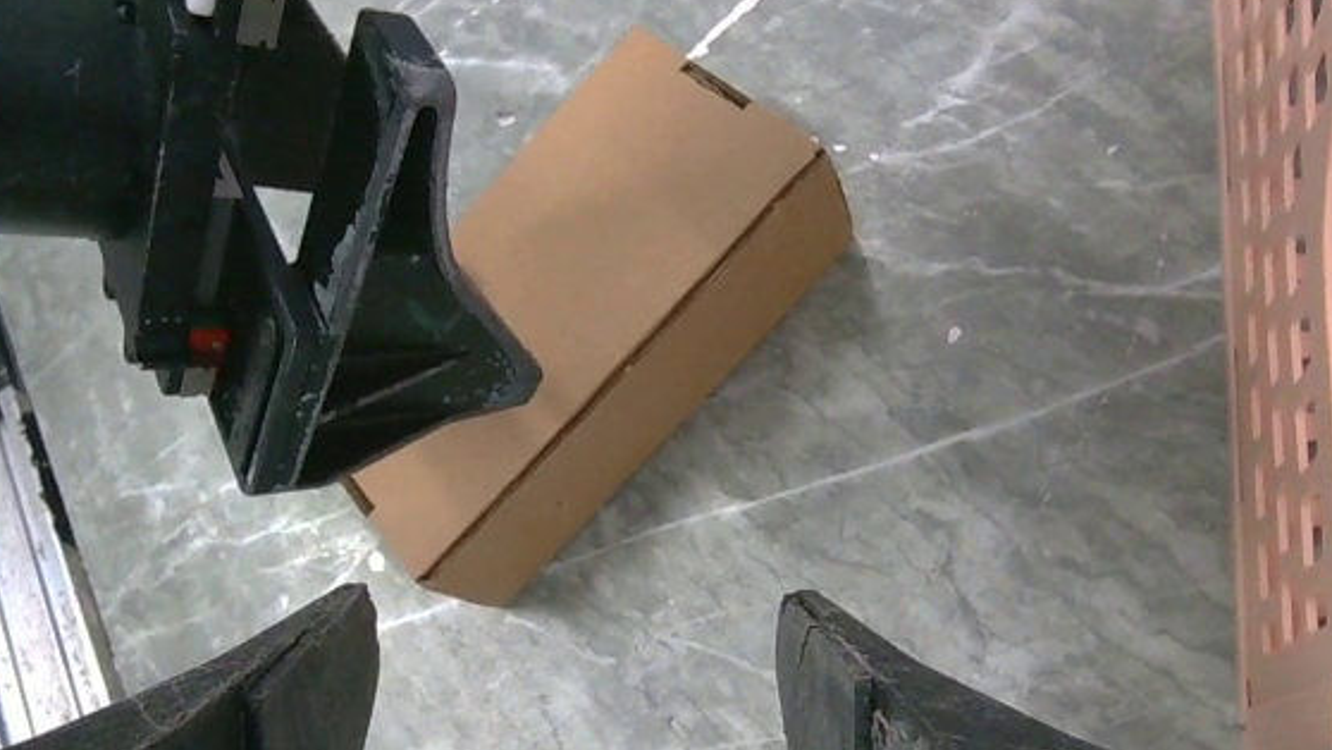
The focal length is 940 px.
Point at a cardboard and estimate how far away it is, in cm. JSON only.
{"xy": [660, 225], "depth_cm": 29.0}
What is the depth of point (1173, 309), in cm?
27.4
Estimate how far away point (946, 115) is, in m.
0.32
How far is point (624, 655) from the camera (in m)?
0.32
